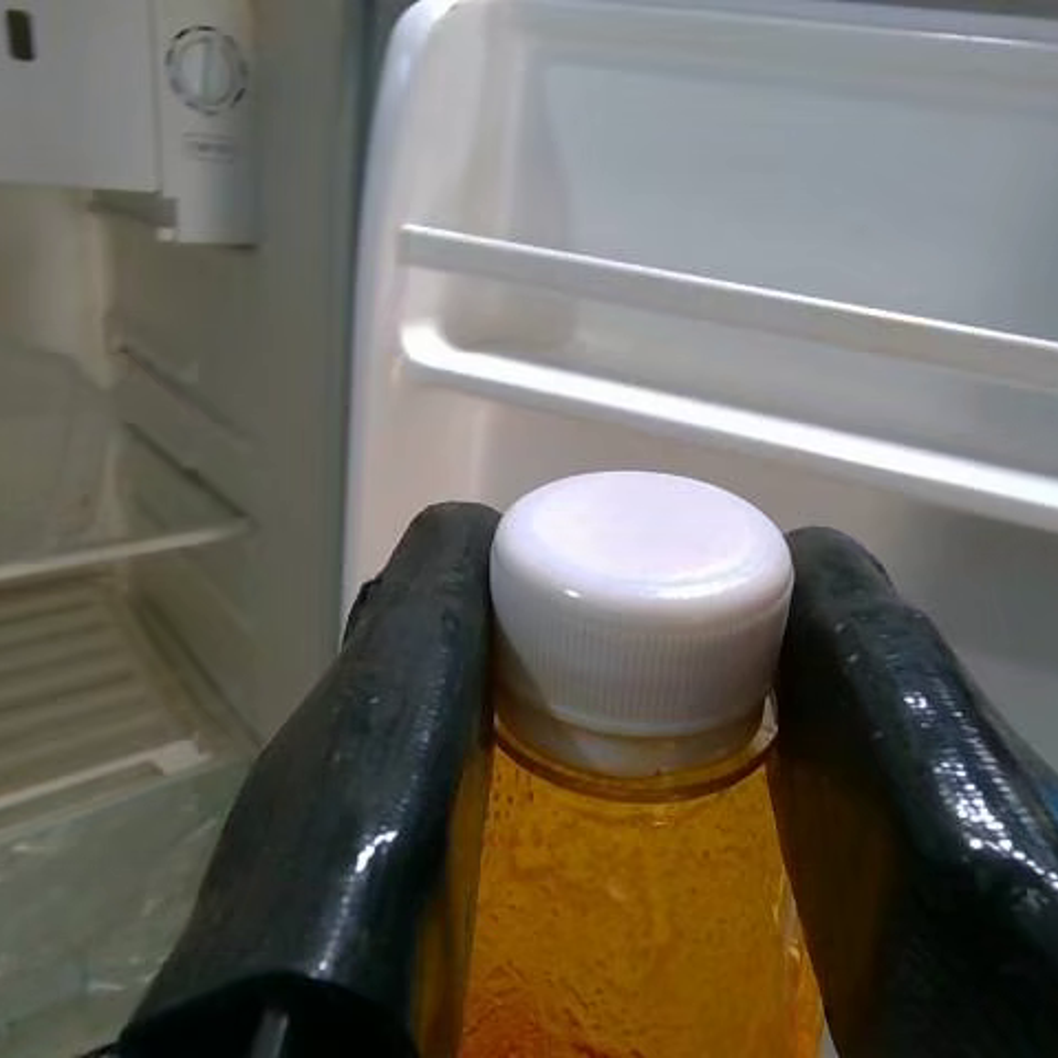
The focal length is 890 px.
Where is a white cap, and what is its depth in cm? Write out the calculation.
Location: (642, 585)
Edges: (499, 624), (783, 624)
Size in the image = 783 - 499 = 284 px
Real size ≈ 2.6 cm
Depth = focal length * real size / size in the image = 890 * 2.6 / 284 = 8.1 cm
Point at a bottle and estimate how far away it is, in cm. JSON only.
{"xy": [635, 935], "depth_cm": 8.7}
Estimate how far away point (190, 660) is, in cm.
71.5
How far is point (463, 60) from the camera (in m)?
0.325
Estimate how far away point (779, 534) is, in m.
0.087
